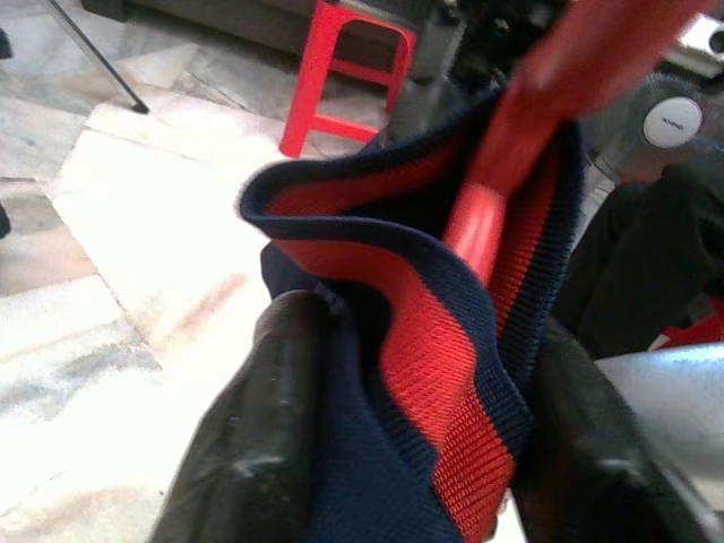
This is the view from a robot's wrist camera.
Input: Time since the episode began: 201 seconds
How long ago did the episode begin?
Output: 201 seconds ago
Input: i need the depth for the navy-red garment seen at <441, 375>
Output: approximately 2.4 inches
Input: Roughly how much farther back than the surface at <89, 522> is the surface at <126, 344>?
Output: approximately 6.4 inches
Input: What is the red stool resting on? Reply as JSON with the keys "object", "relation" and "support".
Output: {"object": "red stool", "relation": "on", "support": "tiled floor"}
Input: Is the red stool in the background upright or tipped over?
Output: The red stool is upright.
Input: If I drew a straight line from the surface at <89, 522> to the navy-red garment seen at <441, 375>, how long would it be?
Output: approximately 30.7 inches
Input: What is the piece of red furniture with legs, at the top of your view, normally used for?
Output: It is a stool, normally used for sitting on.
